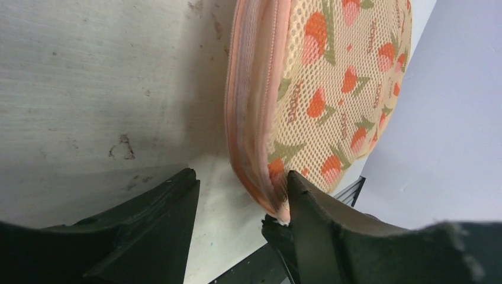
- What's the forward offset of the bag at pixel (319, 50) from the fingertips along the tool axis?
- 4.1 centimetres in the pointing direction.
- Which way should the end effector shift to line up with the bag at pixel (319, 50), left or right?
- Looks like right.
